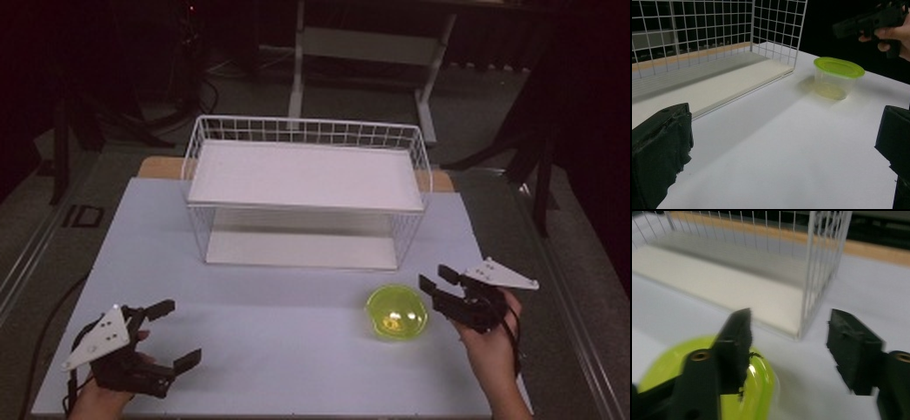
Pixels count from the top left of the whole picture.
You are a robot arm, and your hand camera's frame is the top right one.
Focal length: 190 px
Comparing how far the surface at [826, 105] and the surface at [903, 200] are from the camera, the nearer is the surface at [903, 200].
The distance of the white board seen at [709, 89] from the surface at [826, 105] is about 22.6 centimeters.
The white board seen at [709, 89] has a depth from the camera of 33.9 centimeters.
